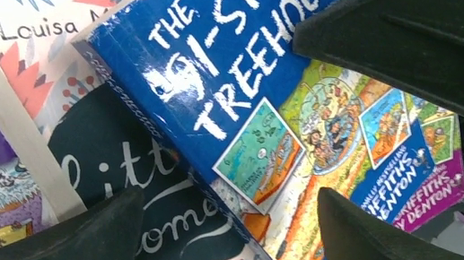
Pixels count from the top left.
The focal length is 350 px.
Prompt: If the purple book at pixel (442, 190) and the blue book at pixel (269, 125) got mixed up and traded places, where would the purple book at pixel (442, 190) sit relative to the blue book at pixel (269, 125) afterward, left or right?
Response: left

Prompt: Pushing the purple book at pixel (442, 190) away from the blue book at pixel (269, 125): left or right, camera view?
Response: right

